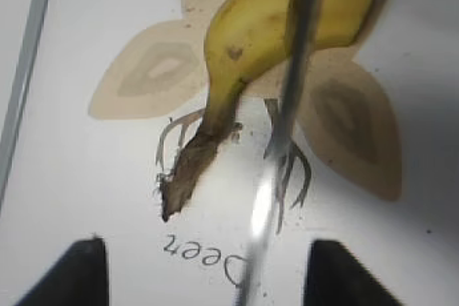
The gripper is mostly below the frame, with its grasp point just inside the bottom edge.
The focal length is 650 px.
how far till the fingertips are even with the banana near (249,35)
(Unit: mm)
Still 151 mm.

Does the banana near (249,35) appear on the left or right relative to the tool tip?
My answer: right.

